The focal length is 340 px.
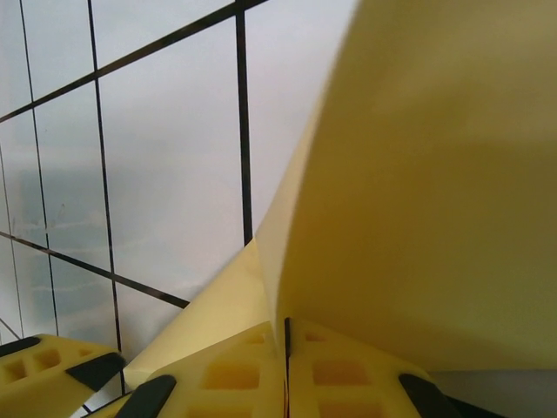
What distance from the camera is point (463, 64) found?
6.3 cm

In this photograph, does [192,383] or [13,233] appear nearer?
[192,383]

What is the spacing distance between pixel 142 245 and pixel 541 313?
14.2 cm

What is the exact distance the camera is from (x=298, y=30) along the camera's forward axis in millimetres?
89

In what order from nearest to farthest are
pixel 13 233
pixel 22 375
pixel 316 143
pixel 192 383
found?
pixel 192 383 → pixel 316 143 → pixel 22 375 → pixel 13 233

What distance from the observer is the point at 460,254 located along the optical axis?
0.222 ft

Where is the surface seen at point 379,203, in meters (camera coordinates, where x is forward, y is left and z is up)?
(0.075, -0.022, 0.002)

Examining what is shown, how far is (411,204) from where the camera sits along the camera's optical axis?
71 mm

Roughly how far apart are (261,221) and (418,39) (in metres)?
0.062

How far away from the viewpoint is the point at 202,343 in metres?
0.113

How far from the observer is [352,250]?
0.080 m

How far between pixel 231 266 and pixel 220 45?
0.226 feet

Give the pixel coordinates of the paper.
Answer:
(419, 174)

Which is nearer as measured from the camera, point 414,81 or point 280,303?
point 414,81

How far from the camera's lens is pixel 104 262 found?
18.1 centimetres

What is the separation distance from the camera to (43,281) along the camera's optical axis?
0.844 ft

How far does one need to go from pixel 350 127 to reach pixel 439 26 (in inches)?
0.98

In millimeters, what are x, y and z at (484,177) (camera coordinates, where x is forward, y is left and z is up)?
(64, -38, 7)
